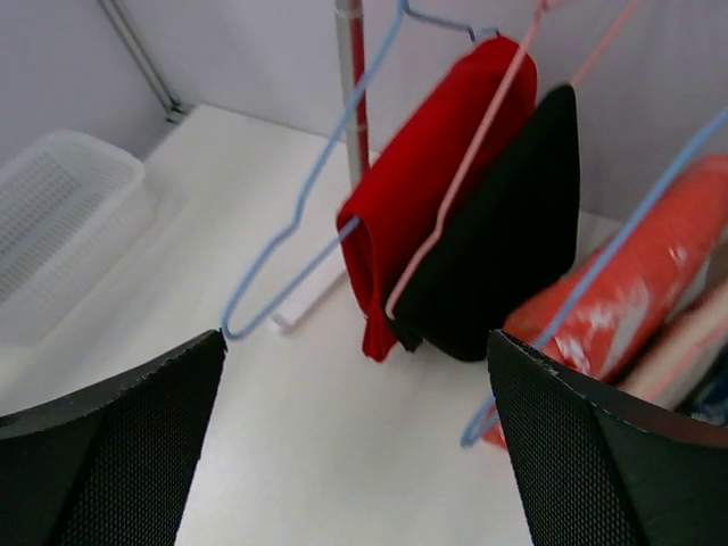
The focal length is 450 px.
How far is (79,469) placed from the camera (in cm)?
7.4

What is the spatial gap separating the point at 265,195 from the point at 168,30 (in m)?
0.343

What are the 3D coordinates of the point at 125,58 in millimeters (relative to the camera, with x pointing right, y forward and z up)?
(-453, 838, 415)

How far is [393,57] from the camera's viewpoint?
0.589 meters

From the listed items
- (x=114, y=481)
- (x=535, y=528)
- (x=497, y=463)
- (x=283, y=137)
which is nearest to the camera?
(x=114, y=481)

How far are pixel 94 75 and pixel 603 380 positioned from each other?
933mm

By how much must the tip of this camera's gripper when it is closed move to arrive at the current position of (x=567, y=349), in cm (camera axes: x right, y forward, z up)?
(13.2, 13.1, -2.6)

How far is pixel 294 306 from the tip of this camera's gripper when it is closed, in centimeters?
47.6

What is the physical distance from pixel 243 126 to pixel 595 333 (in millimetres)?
752

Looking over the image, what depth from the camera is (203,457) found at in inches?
21.18

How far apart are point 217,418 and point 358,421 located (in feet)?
0.592

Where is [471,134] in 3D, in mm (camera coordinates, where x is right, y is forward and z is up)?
(97, 402, 128)

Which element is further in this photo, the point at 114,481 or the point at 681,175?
the point at 681,175

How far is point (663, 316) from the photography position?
11.31 inches

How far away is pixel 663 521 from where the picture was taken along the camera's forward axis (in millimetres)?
65

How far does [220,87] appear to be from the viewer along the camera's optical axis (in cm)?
83.1

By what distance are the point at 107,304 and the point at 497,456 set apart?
1.942 feet

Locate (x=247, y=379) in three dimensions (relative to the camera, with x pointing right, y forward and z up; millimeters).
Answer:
(-152, 581, -134)

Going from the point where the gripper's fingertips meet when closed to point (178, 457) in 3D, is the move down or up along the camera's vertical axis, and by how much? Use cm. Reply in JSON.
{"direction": "down", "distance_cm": 2.7}

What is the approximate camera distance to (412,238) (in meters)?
0.368

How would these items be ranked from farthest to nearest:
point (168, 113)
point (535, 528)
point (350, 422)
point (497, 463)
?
point (168, 113) → point (350, 422) → point (497, 463) → point (535, 528)

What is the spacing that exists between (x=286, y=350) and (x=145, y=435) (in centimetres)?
50.6

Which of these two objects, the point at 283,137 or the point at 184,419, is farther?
the point at 283,137

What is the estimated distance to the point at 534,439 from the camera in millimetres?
112

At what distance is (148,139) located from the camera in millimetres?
939

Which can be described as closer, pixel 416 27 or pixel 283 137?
pixel 416 27

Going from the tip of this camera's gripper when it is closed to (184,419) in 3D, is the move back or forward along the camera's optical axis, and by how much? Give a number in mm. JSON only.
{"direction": "back", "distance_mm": 31}
